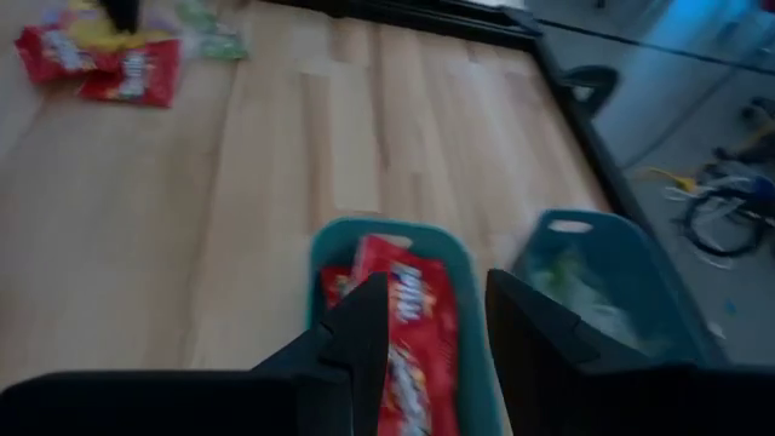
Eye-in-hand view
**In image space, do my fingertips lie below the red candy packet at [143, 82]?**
yes

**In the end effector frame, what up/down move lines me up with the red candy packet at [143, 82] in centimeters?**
up: 4.8 centimeters

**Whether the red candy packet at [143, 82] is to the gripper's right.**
no

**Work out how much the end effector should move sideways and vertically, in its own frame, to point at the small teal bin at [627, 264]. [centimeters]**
right: 18.1 centimeters; down: 9.0 centimeters

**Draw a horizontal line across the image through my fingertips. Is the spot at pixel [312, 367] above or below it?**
below

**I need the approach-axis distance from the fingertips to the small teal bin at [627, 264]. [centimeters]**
18.9 centimeters

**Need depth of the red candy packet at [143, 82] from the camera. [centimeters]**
33.9 centimeters

